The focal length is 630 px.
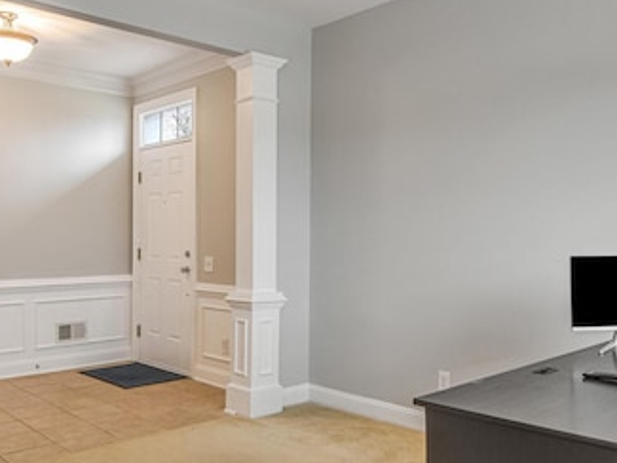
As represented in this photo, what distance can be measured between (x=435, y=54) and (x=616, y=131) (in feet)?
3.85

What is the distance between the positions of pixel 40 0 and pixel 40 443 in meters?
2.52

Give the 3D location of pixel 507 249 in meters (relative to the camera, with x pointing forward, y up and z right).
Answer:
(3.59, -0.10, 1.09)

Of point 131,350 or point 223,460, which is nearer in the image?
point 223,460

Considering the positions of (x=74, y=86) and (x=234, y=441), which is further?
(x=74, y=86)

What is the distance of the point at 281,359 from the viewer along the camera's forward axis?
4.45m

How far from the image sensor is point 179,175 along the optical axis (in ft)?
18.3

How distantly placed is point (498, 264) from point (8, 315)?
4044mm

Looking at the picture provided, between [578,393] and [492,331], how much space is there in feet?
5.33

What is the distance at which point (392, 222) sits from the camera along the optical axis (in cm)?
413

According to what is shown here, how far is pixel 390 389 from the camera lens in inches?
162

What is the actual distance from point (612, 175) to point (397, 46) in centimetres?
157

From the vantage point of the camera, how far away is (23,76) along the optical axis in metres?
5.34

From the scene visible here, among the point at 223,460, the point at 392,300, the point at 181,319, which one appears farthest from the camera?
the point at 181,319

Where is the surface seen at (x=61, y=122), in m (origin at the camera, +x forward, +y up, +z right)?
(5.60, 1.00, -2.27)

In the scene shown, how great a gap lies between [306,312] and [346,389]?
2.02 feet

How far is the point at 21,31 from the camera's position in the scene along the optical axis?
14.4 ft

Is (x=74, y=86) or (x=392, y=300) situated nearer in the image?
(x=392, y=300)

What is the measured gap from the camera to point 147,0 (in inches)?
141

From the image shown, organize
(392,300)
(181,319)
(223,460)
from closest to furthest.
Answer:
(223,460), (392,300), (181,319)

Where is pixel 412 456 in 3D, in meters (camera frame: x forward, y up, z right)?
(3.52, -1.24, 0.56)

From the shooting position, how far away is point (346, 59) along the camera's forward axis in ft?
14.4

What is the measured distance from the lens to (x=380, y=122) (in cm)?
420
